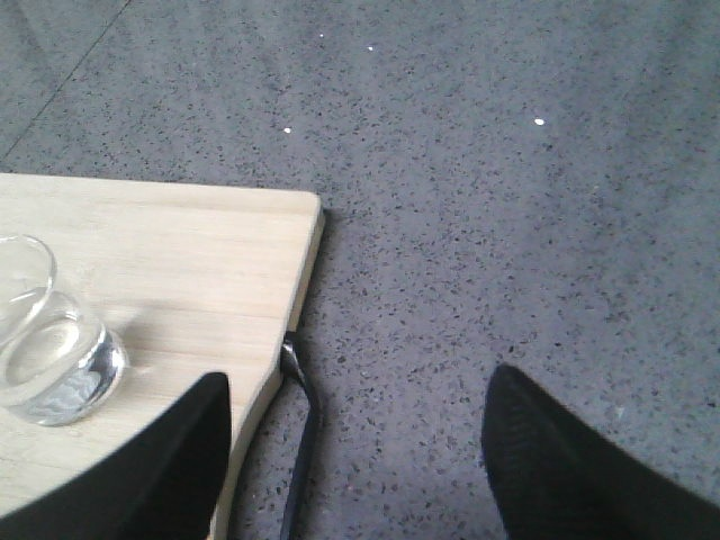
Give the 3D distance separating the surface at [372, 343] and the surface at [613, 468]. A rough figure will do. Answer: approx. 17 cm
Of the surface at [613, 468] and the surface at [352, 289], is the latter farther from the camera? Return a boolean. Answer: true
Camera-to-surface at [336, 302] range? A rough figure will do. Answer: approx. 26 cm
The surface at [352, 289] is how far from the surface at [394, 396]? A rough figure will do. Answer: approx. 6 cm
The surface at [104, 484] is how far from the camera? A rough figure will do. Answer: approx. 7 cm
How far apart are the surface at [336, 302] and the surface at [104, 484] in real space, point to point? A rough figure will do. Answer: approx. 19 cm
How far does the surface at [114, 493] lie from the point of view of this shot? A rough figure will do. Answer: approx. 7 cm
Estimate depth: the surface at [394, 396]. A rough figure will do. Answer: approx. 23 cm
